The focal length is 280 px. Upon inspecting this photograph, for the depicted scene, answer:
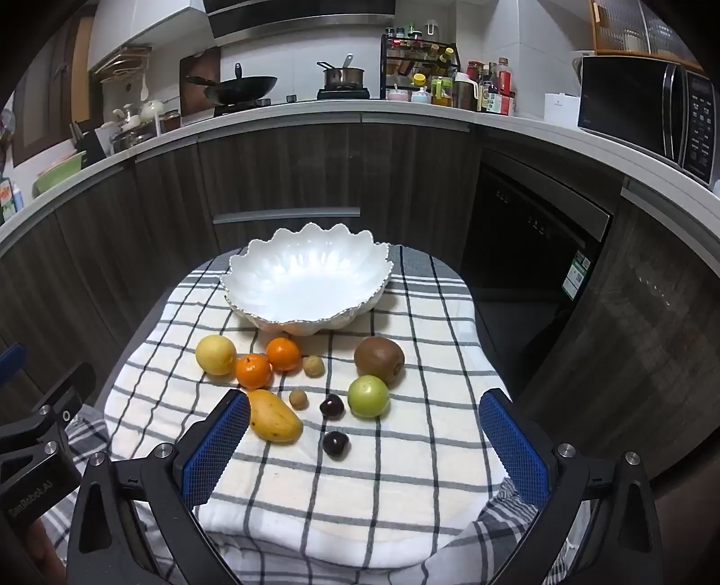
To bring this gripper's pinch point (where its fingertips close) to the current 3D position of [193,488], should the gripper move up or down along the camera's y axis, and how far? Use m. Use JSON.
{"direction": "down", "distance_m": 0.017}

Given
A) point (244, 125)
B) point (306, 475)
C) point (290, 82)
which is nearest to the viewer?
point (306, 475)

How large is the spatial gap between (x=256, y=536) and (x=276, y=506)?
0.041 m

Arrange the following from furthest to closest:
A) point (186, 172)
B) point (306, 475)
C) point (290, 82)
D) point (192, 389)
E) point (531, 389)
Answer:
1. point (290, 82)
2. point (186, 172)
3. point (531, 389)
4. point (192, 389)
5. point (306, 475)

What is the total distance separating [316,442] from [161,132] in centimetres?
165.8

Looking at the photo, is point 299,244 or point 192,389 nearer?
point 192,389

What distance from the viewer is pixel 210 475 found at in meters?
0.069

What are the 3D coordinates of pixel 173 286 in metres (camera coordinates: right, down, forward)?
(-0.955, -0.115, 1.153)

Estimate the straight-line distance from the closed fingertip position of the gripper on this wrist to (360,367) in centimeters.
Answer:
20.5

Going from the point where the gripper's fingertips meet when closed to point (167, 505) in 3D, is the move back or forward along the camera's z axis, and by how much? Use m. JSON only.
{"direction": "back", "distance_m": 0.087}

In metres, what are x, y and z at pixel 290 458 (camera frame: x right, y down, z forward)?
(-0.079, 0.160, 0.261)

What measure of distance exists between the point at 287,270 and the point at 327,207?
50.2 cm

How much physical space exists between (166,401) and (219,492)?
0.158 m

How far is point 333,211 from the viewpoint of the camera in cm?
93.9

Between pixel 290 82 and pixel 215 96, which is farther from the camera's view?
pixel 290 82

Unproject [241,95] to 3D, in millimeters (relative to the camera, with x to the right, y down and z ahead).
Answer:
(-493, -866, 789)

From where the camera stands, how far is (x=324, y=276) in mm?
510

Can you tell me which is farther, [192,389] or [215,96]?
[215,96]

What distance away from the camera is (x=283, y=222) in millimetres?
962

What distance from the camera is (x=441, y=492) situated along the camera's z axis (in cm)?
23.2

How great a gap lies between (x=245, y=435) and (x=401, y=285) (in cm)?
36.0

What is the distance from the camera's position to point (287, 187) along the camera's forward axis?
878 millimetres

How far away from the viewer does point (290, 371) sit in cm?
35.7

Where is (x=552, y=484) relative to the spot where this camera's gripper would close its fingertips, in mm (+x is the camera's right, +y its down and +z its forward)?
(51, 12, -77)

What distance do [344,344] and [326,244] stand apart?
0.237m

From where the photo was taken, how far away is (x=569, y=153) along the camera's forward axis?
0.345 m

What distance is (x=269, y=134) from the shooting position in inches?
29.38
